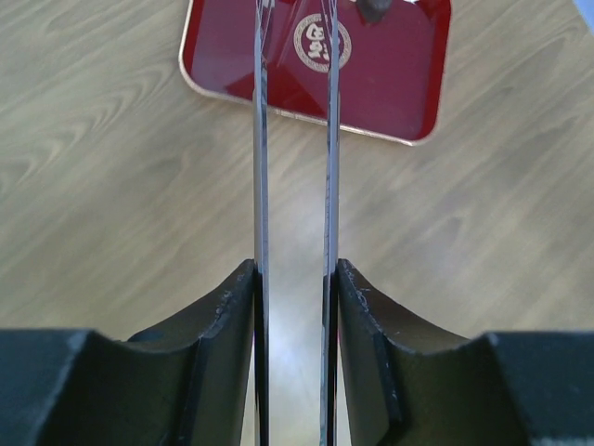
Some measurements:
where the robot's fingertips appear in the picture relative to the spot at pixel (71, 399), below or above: above
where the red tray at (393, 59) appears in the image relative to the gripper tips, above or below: above
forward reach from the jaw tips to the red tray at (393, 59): 270 millimetres
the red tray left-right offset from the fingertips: 97 millimetres to the right
